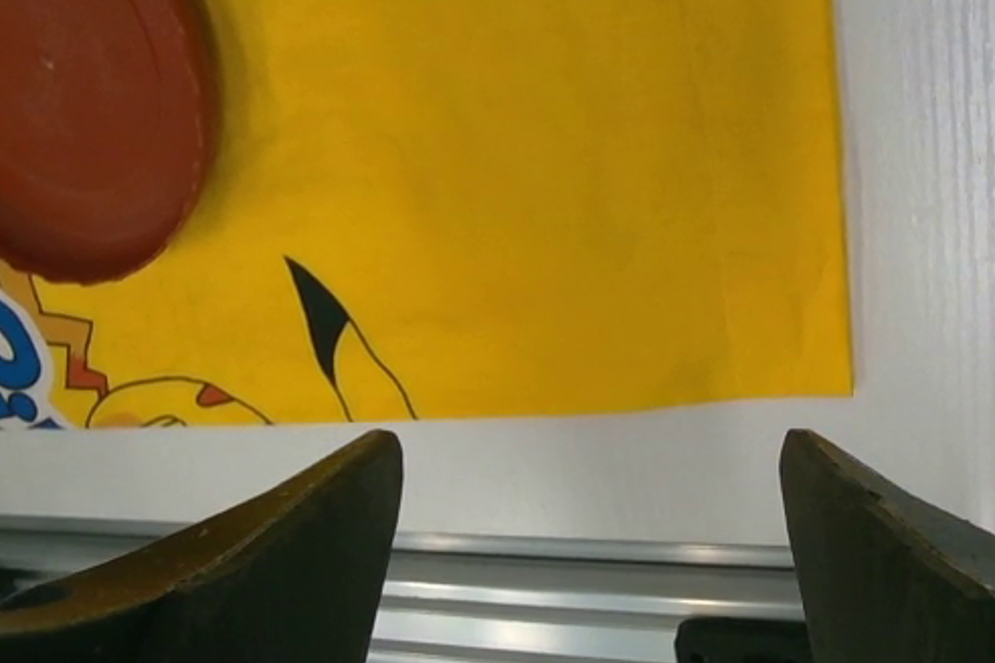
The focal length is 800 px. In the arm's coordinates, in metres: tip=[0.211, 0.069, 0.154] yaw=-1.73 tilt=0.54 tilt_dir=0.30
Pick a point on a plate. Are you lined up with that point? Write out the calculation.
Plate: pixel (73, 65)
Spot straight below the gripper: (699, 239)
Offset right in the image ≈ -0.246 m
Offset up in the image ≈ 0.053 m
Image right, in the arm's axes = (cos(yaw), sin(yaw)) = (cos(-1.73), sin(-1.73)) = (-0.159, -0.987)
Image up, in the arm's axes = (-sin(yaw), cos(yaw)) = (0.987, -0.159)
Move = offset right * image right + offset up * image up = -0.246 * (-0.159, -0.987) + 0.053 * (0.987, -0.159) = (0.091, 0.234) m
New position = tip + move = (0.211, 0.069) + (0.091, 0.234) = (0.302, 0.303) m
Distance to move = sqrt(0.091^2 + 0.234^2) = 0.251 m
Lined up (within 0.02 m)? 0.251 >= 0.02, so no
